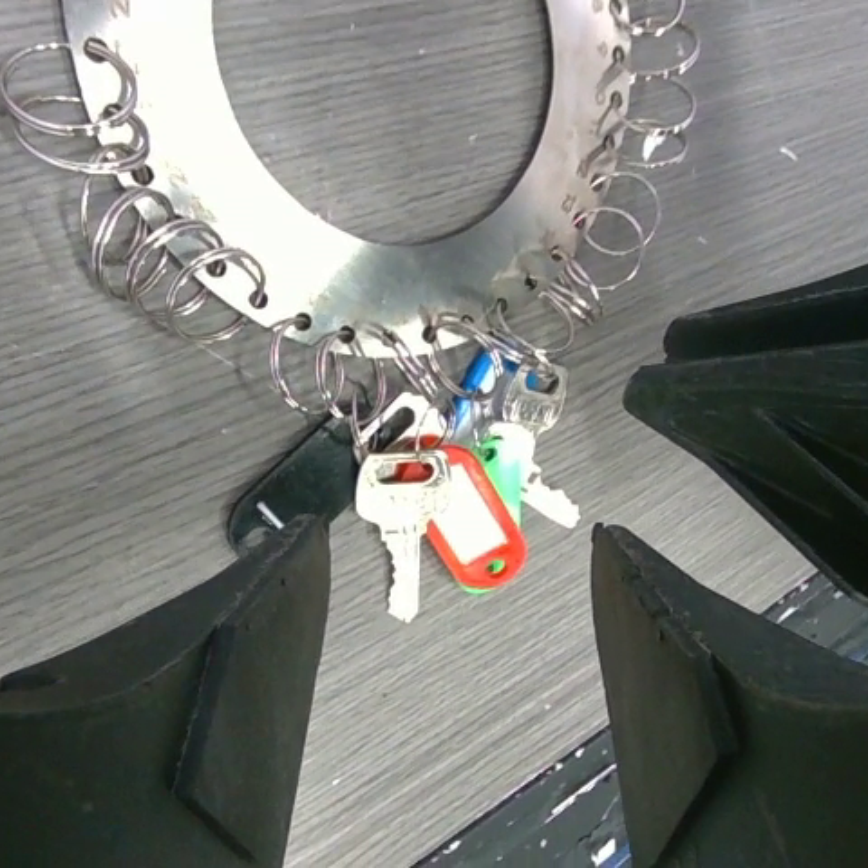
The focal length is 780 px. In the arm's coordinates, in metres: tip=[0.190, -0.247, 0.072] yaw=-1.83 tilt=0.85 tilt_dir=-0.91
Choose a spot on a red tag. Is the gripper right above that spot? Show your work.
Red tag: at (472, 534)
Going straight down, the gripper lands at: (331, 469)
Gap right in the picture ≈ 0.038 m
Gap up in the picture ≈ -0.023 m
Picture right, in the arm's axes = (cos(yaw), sin(yaw)) = (cos(-1.83), sin(-1.83)) = (-0.256, -0.967)
Picture up, in the arm's axes = (-sin(yaw), cos(yaw)) = (0.967, -0.256)
Move = gap right × picture right + gap up × picture up = 0.038 × (-0.256, -0.967) + (-0.023) × (0.967, -0.256) = (-0.032, -0.031) m
New position = tip + move = (0.190, -0.247) + (-0.032, -0.031) = (0.158, -0.278) m
Length of the move = √((-0.032)² + (-0.031)²) = 0.045 m
Lined up (within 0.02 m)? 0.045 ≥ 0.02, so no
